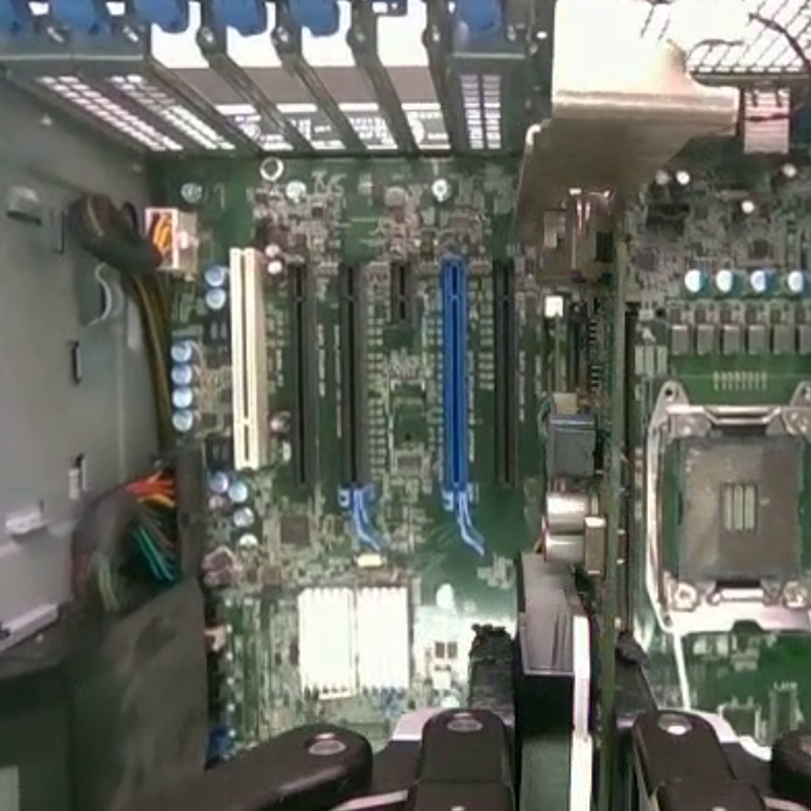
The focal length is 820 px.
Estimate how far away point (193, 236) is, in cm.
32.3
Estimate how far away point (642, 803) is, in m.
0.095
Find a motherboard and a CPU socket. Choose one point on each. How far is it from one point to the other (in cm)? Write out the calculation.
Motherboard: at (389, 379), depth ≈ 33.1 cm
CPU socket: at (739, 476), depth ≈ 33.3 cm
Gap in the image plane ≈ 14.8 cm
Depth gap = 33.3 - 33.1 = 0.2 cm
Straight-line distance = √(gap in the image plane² + depth gap²) = √(14.8² + 0.2²) = 14.8 cm
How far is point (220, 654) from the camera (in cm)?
33.7
